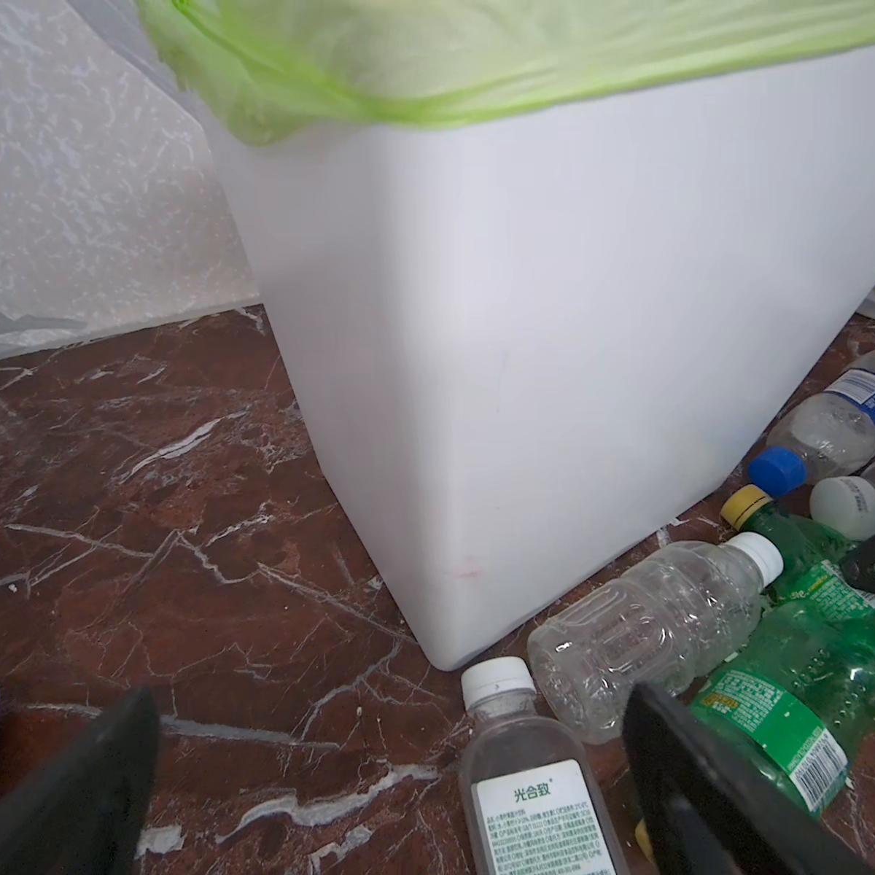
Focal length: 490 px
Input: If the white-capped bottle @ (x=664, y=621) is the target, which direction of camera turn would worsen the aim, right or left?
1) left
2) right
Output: 1
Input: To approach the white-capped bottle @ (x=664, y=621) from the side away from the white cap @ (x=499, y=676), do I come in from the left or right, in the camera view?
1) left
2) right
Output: 2
